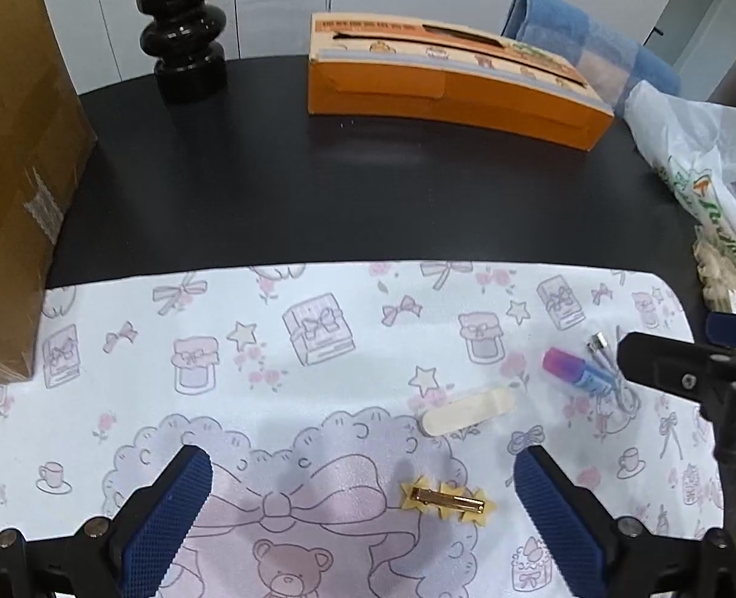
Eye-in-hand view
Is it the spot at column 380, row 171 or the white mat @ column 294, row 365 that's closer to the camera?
The white mat @ column 294, row 365 is closer to the camera.
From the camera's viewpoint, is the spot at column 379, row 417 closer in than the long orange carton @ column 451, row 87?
yep
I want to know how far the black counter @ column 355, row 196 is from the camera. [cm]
Its depth is about 28.4 cm.
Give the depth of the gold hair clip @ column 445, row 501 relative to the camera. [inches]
The gold hair clip @ column 445, row 501 sits about 7.2 in away.
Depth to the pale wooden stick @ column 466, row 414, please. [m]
0.207 m from the camera.
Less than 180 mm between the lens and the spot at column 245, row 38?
nope
